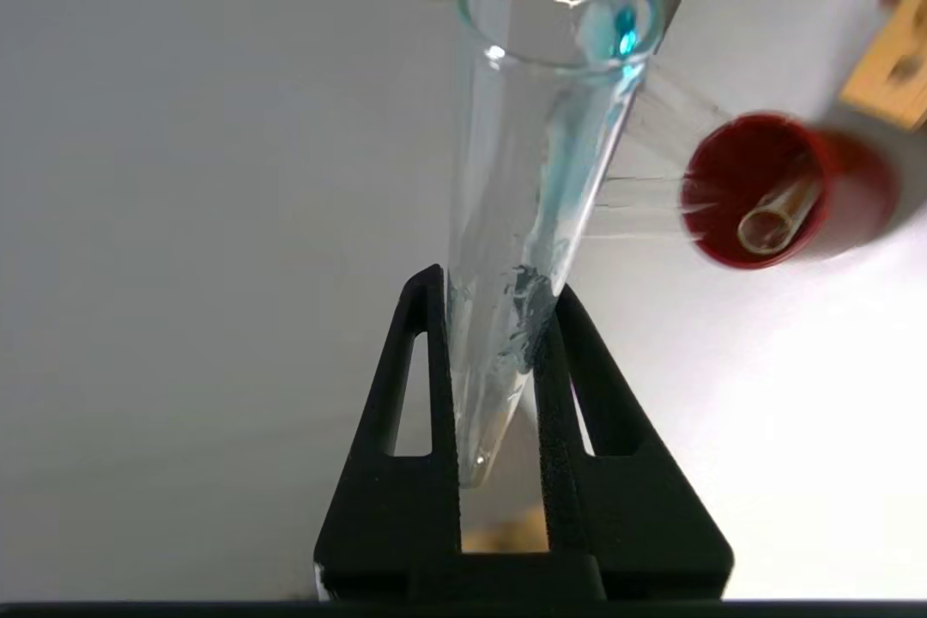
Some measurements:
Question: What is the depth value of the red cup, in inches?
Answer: 12.3

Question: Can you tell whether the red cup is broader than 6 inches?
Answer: No.

